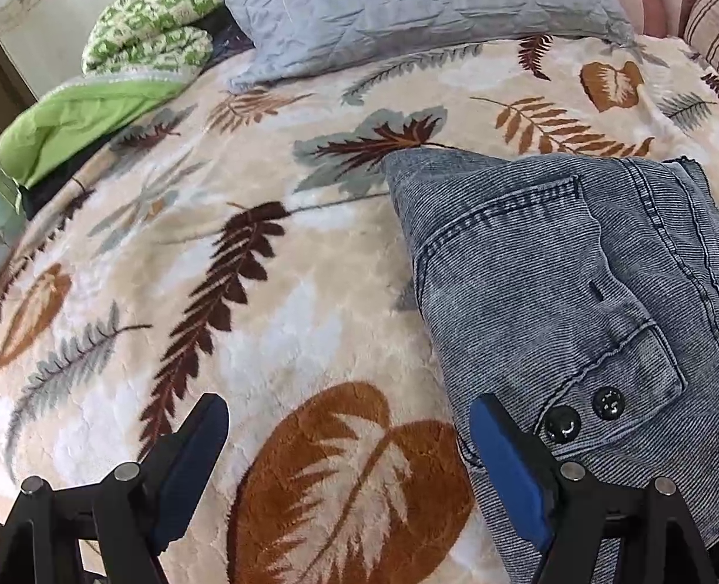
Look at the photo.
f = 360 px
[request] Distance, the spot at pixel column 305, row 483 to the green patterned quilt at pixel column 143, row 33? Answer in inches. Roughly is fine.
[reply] 27 in
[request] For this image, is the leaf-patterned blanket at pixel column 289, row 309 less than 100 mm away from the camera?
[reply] No.
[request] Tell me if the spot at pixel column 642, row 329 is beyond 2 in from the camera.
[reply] Yes.
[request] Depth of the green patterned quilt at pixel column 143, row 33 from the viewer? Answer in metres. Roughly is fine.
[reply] I'd say 0.41 m.
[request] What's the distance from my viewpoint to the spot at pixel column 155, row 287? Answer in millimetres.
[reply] It's 247 mm away.
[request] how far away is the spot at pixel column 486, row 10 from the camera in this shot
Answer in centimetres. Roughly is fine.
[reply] I'd estimate 36 cm.
